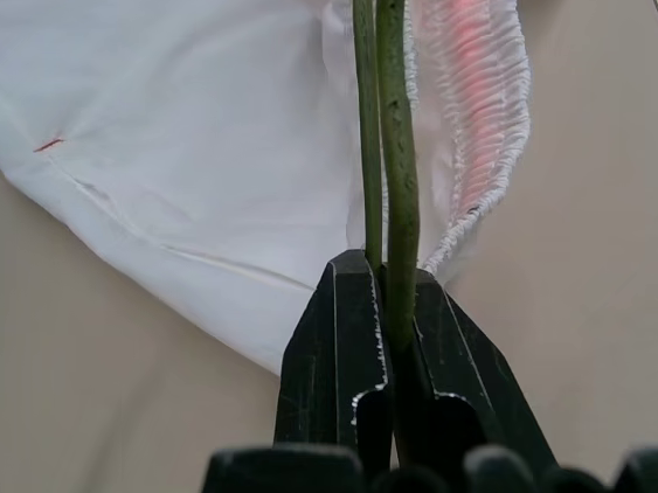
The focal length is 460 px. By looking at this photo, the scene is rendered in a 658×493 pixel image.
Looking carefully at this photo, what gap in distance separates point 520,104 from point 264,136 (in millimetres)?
118

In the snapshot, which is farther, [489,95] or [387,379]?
[489,95]

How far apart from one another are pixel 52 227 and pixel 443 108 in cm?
16.1

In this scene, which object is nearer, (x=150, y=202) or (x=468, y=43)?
(x=468, y=43)

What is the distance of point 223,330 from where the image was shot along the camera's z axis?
0.169m

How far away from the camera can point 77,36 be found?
20.5 centimetres

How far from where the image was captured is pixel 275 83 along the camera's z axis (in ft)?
0.683

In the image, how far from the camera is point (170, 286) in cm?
17.2

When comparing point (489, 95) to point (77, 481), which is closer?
point (489, 95)

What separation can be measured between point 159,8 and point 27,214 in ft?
0.355

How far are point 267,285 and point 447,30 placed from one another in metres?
0.109

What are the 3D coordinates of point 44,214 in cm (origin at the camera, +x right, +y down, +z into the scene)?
(-11.6, -1.3, 19.1)

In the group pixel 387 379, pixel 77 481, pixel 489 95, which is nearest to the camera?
pixel 387 379

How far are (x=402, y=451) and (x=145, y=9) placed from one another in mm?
221

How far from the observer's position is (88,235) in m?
0.177

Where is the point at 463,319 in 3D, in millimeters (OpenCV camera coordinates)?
(20, 11, 68)

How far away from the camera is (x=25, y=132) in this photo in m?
0.189

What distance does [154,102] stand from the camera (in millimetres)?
203

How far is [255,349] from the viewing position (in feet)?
0.550

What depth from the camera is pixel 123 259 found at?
0.173 metres

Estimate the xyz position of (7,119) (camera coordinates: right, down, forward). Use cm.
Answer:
(-13.1, -5.2, 19.1)

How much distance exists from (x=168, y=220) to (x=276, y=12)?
0.361 ft

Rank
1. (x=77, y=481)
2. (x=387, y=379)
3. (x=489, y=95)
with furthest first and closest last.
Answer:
(x=77, y=481), (x=489, y=95), (x=387, y=379)
